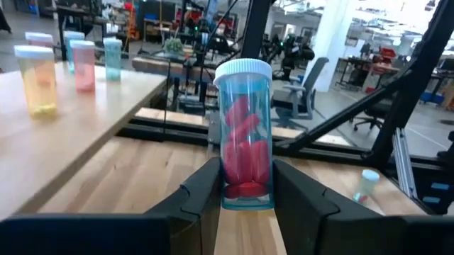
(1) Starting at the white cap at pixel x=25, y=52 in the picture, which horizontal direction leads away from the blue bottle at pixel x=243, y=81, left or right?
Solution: left
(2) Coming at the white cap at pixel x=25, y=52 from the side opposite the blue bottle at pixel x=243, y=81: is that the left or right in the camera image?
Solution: left
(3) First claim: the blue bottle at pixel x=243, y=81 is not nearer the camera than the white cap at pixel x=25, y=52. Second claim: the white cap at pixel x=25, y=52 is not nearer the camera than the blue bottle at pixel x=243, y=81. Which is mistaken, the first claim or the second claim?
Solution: the first claim
